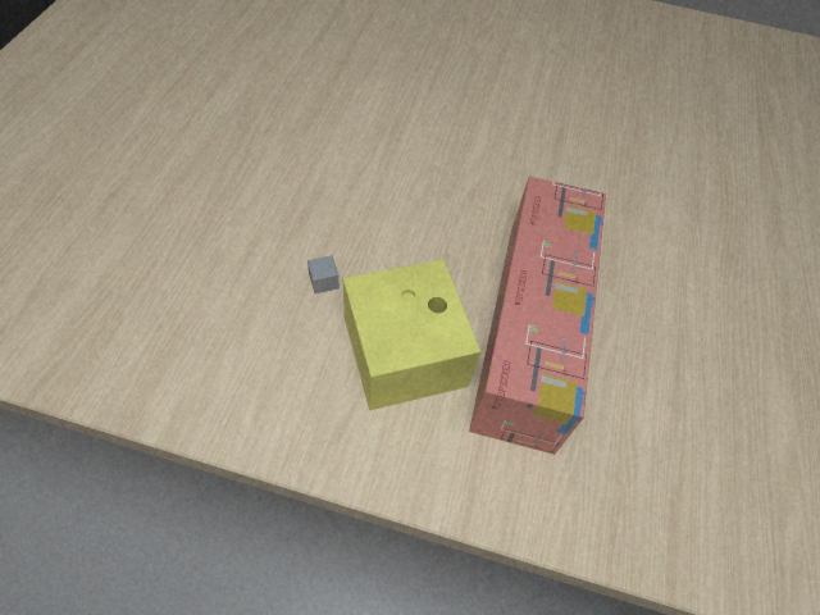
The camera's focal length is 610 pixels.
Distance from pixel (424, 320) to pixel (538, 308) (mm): 95
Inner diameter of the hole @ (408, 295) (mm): 12
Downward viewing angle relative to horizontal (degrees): 57
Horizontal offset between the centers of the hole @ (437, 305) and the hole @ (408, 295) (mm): 26
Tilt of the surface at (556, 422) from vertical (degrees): 0
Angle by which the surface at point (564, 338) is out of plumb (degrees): 90
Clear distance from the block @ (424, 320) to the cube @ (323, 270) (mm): 34
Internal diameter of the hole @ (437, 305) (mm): 17
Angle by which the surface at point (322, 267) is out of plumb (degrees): 90
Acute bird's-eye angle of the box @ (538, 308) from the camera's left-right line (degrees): 76
